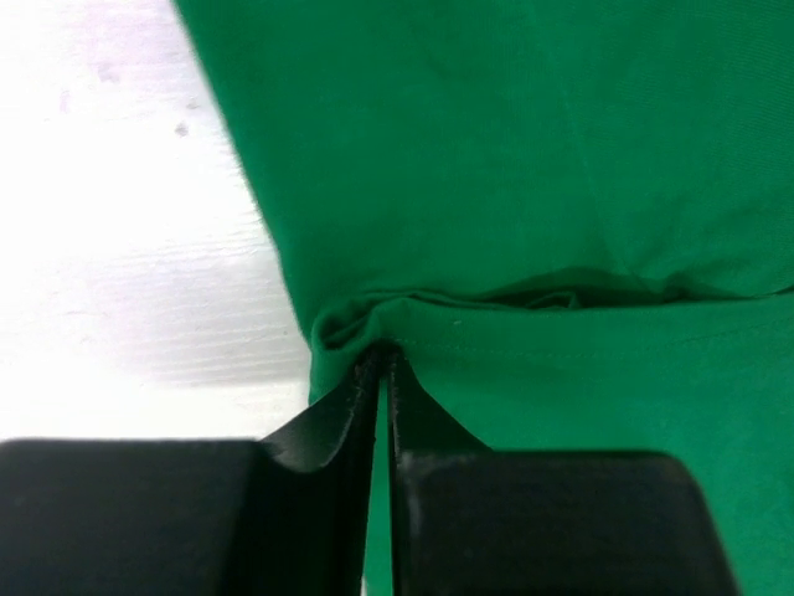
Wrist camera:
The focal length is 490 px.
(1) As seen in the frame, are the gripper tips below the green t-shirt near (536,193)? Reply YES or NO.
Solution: YES
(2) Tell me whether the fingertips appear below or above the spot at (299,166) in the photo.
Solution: below
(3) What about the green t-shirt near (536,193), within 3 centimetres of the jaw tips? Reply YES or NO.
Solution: NO
